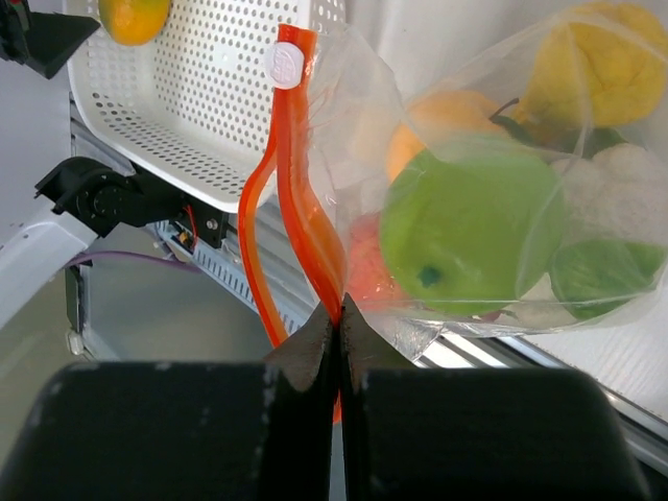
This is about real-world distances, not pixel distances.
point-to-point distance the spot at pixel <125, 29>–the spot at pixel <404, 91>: 0.310 m
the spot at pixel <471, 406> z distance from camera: 0.036 m
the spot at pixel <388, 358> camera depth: 0.088 m
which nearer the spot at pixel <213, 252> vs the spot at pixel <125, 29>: the spot at pixel <125, 29>
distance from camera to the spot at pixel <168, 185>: 0.503 m
